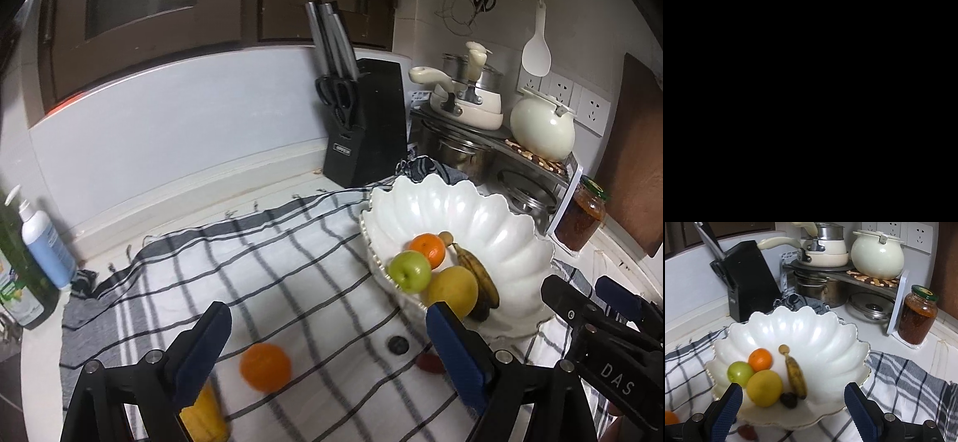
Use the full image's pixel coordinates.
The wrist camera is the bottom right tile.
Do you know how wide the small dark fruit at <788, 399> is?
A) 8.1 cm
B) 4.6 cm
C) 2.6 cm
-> C
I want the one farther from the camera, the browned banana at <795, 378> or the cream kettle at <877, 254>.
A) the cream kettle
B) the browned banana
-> A
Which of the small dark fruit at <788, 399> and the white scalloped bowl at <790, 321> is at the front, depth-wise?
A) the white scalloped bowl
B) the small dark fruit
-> B
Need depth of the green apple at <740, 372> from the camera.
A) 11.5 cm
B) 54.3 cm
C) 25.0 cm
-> C
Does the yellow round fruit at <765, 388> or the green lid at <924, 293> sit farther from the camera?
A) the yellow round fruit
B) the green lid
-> B
